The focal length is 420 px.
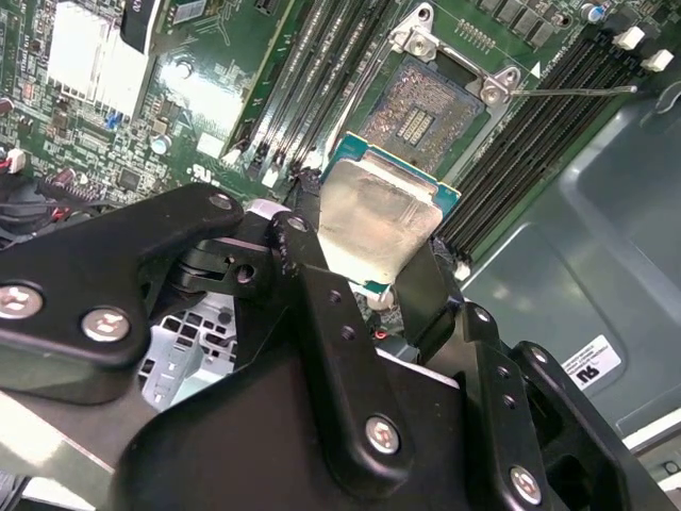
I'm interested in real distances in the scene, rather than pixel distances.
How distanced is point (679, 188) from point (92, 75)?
28.3 centimetres

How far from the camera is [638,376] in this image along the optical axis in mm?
161

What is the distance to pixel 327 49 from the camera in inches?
8.29

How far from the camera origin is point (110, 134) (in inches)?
9.41

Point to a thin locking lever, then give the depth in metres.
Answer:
(575,92), 0.218 metres

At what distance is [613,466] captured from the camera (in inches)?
3.29

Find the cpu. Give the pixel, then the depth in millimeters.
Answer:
(378, 218), 145 millimeters

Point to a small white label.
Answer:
(585, 363)

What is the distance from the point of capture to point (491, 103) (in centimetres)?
22.2

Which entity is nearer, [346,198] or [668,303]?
[346,198]

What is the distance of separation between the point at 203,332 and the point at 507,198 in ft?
0.76

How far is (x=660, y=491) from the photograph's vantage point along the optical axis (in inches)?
3.29

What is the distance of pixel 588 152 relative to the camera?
0.24 m

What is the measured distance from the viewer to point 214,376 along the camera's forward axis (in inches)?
9.27

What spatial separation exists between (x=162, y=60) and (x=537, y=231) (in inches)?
8.98

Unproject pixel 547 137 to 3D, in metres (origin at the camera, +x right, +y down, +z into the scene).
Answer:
(0.117, -0.065, 0.234)

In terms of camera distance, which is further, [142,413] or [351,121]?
[351,121]

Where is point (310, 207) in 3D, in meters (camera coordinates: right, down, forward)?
(-0.009, -0.014, 0.129)

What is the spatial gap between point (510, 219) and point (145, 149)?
0.23 meters

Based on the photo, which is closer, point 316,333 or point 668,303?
point 316,333
